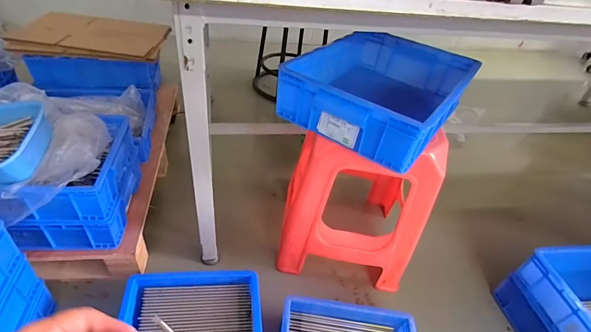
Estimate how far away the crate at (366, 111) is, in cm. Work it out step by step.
Opposite edges: (280, 63), (433, 136)
Real span: about 37.7 cm
Span in the image = sqrt((433 - 280)^2 + (136 - 63)^2) = 170 px
Focal length: about 330 px
Depth = focal length * real span / span in the image = 330 * 37.7 / 170 = 73.2 cm
